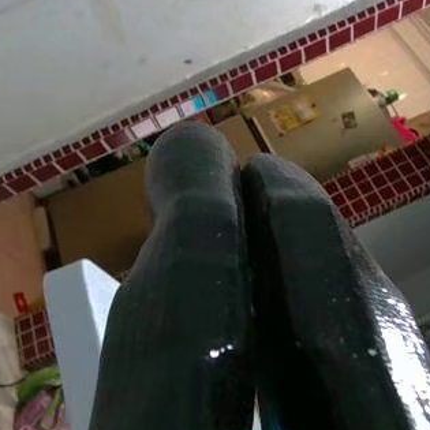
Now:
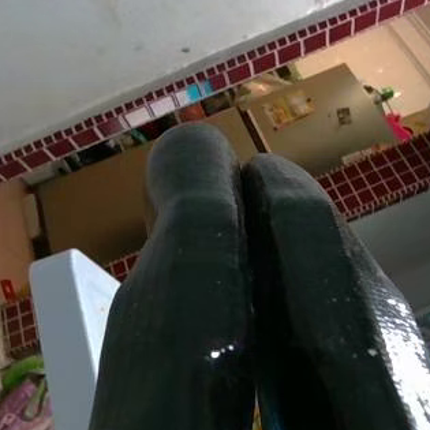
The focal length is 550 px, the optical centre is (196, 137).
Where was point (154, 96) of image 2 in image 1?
[160, 107]
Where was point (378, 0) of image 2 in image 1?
[376, 6]
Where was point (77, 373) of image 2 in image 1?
[90, 380]
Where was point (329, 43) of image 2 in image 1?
[329, 49]
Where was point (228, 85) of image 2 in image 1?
[232, 94]
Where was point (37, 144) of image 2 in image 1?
[46, 158]
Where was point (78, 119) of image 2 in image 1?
[85, 132]
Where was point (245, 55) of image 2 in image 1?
[246, 64]
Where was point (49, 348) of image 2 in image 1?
[63, 357]
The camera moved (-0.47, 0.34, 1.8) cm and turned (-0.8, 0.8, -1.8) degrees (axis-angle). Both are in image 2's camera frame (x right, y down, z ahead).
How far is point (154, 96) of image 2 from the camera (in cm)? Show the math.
Match in image 1: (160, 107)
Lens distortion: small
Corrected for the turn = (160, 107) rotated by (0.8, -0.8, 1.8) degrees = (153, 98)
Disparity in y = 98 - 96 = 2 px, too small to triangulate
Depth: about 95.8 cm
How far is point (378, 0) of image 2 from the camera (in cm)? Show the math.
Match in image 1: (376, 6)
Lens distortion: small
Corrected for the turn = (376, 6) rotated by (0.8, -0.8, 1.8) degrees = (372, 4)
Disparity in x = 372 - 378 = -6 px, too small to triangulate
Depth: about 95.8 cm
